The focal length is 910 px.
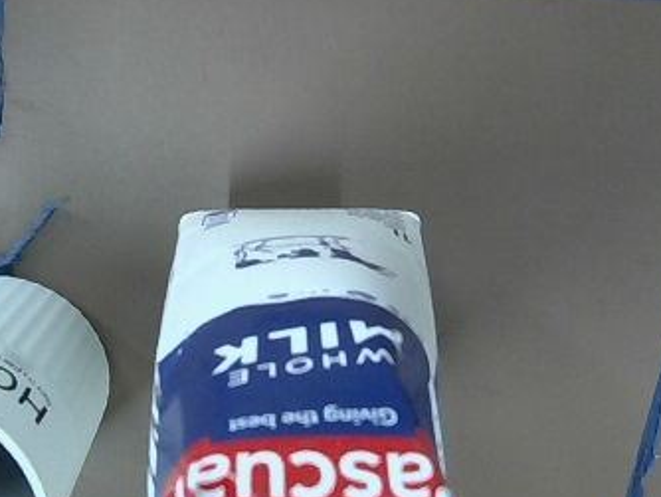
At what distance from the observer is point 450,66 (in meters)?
0.303

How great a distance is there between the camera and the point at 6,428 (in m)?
0.239

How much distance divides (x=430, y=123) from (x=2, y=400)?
161 mm

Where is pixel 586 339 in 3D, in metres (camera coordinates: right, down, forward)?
(0.091, 0.033, 0.332)

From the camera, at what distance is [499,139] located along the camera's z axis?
31.0cm

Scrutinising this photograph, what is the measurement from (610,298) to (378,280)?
154 mm

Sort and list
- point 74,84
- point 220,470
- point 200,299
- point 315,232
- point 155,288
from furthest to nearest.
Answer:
point 155,288, point 74,84, point 315,232, point 200,299, point 220,470

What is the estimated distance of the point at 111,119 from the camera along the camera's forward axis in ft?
1.006

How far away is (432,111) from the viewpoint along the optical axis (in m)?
0.307

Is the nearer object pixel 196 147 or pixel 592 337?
pixel 196 147

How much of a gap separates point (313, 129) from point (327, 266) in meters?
0.118

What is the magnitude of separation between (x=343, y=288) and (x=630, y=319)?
176 millimetres

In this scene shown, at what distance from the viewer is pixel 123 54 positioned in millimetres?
300

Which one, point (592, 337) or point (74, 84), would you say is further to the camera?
point (592, 337)

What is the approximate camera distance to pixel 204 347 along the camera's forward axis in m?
0.170

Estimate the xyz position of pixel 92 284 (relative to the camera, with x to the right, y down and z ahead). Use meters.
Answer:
(-0.086, 0.013, 0.324)

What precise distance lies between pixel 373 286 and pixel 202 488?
0.237 feet

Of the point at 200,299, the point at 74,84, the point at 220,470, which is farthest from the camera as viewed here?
the point at 74,84

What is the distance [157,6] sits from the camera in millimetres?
296

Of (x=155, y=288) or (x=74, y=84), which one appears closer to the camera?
(x=74, y=84)

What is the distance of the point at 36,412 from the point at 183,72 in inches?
4.72

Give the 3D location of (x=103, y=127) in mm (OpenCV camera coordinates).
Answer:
(-76, -41, 307)

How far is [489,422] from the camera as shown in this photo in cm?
34.2
